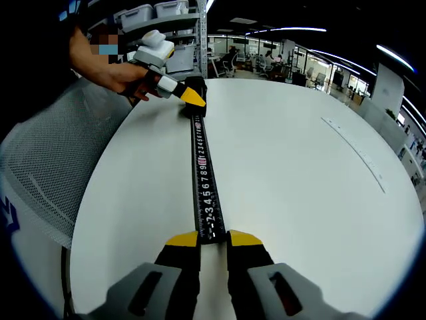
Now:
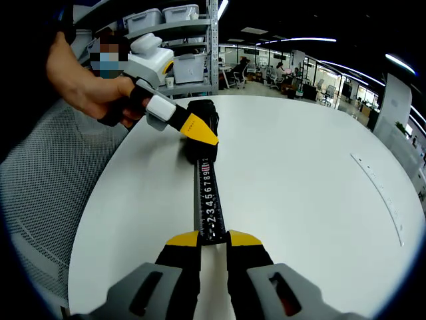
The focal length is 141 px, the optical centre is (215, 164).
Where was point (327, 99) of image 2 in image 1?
[317, 86]
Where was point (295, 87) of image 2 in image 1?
[284, 75]
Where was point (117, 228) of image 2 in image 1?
[130, 160]
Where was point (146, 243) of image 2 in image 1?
[154, 162]
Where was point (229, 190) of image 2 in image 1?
[214, 130]
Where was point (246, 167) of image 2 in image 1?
[226, 119]
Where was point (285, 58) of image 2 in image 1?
[275, 47]
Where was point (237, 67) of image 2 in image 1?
[226, 56]
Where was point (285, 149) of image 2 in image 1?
[258, 110]
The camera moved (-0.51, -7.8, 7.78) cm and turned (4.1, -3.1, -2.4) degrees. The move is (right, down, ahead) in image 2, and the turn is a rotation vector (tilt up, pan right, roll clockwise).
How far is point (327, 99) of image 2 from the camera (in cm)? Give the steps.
Match in image 1: (317, 86)
Lens distortion: too large to triangulate
Depth by eye ≈ 350.3 cm
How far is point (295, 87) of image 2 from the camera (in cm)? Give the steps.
Match in image 1: (284, 75)
Lens distortion: too large to triangulate
Depth by eye ≈ 359.6 cm
